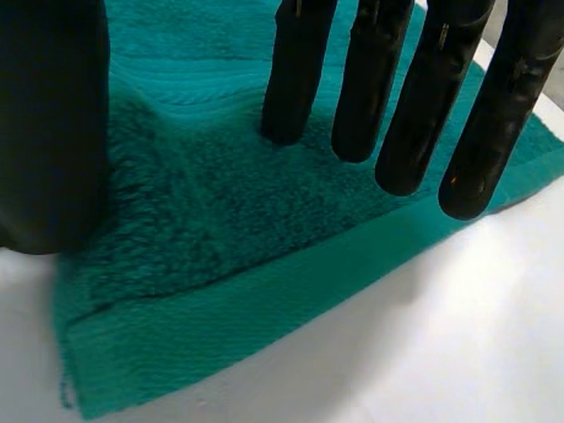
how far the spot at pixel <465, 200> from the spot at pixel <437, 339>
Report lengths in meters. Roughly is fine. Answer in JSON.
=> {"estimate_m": 0.05}
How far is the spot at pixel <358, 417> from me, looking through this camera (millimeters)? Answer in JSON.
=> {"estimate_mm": 111}
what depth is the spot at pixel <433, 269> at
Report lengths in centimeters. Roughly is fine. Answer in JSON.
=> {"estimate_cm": 17}
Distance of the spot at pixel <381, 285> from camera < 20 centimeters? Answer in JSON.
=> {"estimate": true}
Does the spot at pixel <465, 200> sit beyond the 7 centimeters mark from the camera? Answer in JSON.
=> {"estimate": true}
